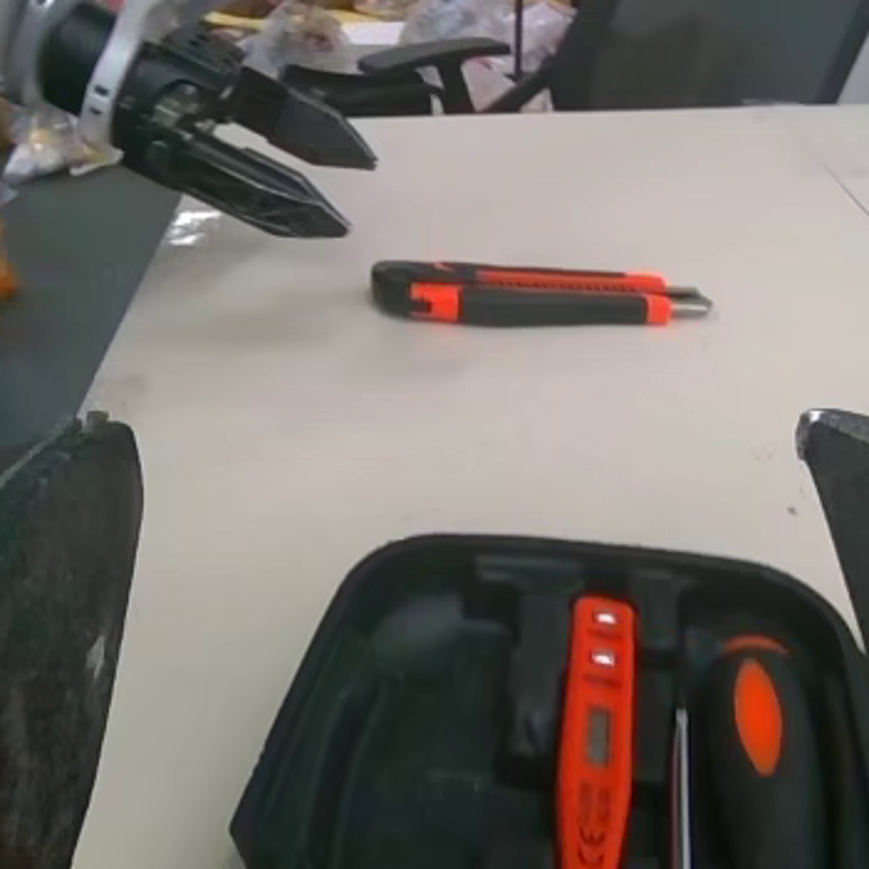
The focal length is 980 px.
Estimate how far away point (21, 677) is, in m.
0.067
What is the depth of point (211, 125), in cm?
40.8
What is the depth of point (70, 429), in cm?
8.7
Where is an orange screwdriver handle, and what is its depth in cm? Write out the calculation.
Location: (597, 694)
Edge pixels: (561, 765), (633, 768)
Apparent size = √((633 - 561)² + (768 - 765)²) = 72 px
Real size ≈ 1.8 cm
Distance = focal length · real size / apparent size = 980 · 1.8 / 72 = 24.5 cm
